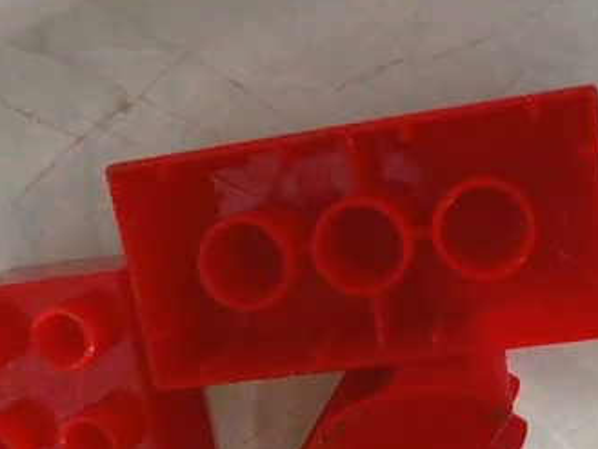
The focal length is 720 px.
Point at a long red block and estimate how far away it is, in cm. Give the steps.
Location: (449, 231)
Endpoints: (351, 125), (385, 365)
Size in the image = √((385 − 351)² + (365 − 125)²) = 242 px
Actual size ≈ 3.1 cm
Distance from the camera = focal length × actual size ÷ size in the image = 720 × 3.1 ÷ 242 = 9.2 cm
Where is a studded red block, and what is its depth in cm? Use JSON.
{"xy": [73, 446], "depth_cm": 10.2}
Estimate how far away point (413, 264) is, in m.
0.094
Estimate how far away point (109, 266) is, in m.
0.105
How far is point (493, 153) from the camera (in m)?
0.090
